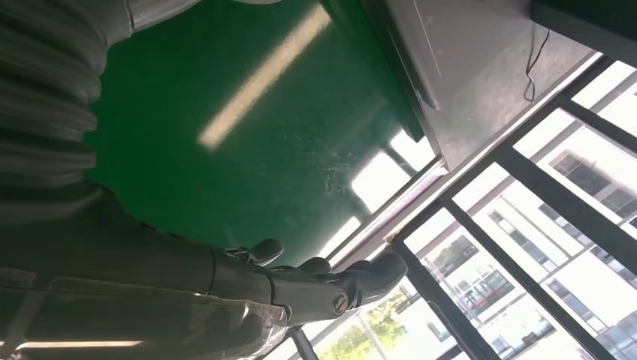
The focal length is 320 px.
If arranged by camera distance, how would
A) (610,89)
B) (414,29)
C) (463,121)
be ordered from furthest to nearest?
(610,89), (463,121), (414,29)

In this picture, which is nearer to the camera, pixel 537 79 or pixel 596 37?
pixel 596 37

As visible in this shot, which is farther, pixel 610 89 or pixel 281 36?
pixel 610 89

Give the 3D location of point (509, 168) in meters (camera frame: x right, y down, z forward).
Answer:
(1.300, -0.108, 2.172)

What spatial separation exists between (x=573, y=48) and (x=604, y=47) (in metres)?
0.30

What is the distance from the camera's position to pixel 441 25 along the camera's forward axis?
0.31 metres

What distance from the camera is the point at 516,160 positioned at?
215.3cm

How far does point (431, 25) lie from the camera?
1.002 feet

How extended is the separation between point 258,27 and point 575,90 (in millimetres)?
2571

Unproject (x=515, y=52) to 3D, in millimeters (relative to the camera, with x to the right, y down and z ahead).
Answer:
(292, -194, 472)

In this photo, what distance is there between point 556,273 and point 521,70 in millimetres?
2054

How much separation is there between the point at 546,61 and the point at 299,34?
478 millimetres

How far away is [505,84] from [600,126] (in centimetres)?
205.7

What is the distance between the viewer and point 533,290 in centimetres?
203.3

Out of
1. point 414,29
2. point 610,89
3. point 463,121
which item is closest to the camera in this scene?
point 414,29

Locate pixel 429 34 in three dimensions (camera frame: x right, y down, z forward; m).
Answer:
(0.108, -0.146, 0.311)

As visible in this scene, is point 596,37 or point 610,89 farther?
point 610,89

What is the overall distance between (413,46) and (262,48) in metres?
0.15

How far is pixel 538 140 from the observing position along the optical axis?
7.094ft

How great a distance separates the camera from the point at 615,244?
187.3 cm

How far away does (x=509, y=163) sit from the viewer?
2.17 m

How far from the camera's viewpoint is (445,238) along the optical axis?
2.32m

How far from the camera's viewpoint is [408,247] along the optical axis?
2.44m
